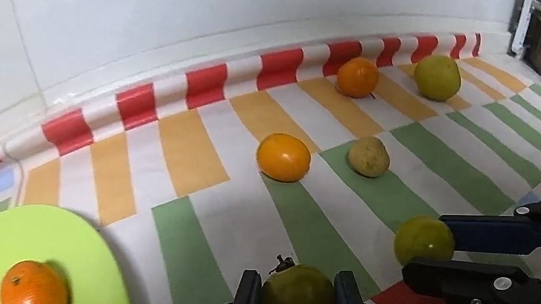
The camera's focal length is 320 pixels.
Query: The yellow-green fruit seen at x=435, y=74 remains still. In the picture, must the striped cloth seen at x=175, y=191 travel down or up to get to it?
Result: Up.
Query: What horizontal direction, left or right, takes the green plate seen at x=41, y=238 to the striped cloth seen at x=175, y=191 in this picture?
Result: Right.
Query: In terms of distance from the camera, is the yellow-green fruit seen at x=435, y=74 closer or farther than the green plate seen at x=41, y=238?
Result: Farther.
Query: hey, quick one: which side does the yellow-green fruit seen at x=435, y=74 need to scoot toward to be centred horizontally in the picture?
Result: Left.
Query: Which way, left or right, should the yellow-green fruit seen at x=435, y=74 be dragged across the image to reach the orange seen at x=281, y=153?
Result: Left.
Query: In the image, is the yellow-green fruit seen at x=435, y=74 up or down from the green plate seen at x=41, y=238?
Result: Up.
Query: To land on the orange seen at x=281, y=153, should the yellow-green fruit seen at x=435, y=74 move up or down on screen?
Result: Down.
